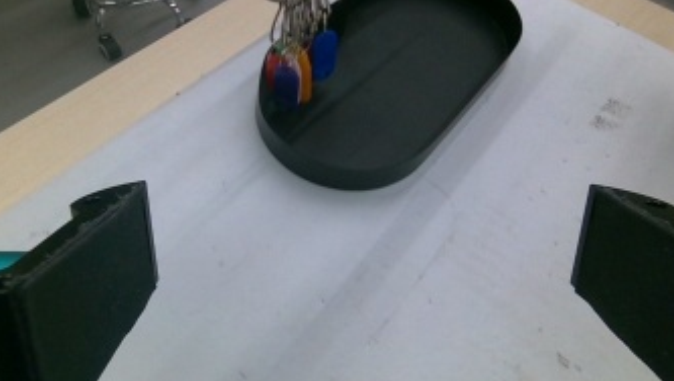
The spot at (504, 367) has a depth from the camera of 27.6 cm.
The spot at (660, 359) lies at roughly 7.8 cm from the camera.
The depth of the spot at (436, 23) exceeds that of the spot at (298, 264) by 15.4 cm.
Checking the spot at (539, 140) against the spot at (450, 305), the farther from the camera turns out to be the spot at (539, 140).
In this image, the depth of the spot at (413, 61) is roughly 41.2 cm.
